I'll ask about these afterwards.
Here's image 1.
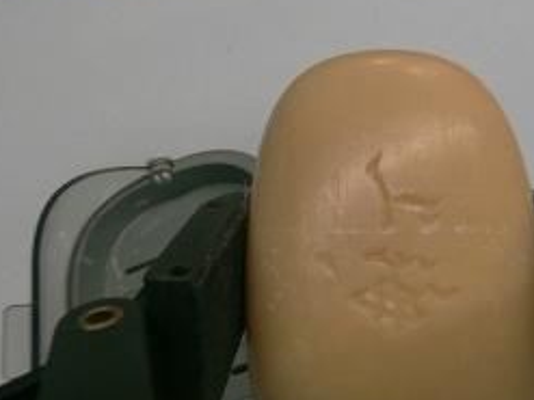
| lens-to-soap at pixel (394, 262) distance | 7.5 centimeters |
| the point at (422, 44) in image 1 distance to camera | 28.1 centimeters |
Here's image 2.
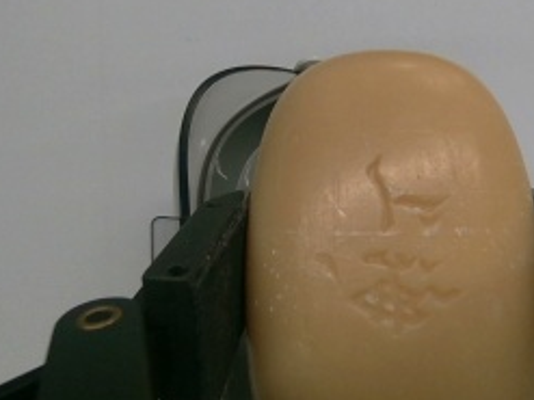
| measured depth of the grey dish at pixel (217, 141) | 13.6 centimeters |
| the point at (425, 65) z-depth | 9.1 centimeters |
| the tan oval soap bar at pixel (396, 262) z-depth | 7.5 centimeters |
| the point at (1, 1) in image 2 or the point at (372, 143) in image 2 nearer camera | the point at (372, 143) in image 2 |
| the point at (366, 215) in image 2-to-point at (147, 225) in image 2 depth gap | 9.8 centimeters |
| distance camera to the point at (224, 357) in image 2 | 8.0 centimeters |
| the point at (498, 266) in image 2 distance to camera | 7.4 centimeters |
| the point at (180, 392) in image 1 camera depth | 7.3 centimeters |
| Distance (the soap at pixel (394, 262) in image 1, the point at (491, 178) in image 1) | 2.5 centimeters |
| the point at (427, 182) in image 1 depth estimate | 7.8 centimeters |
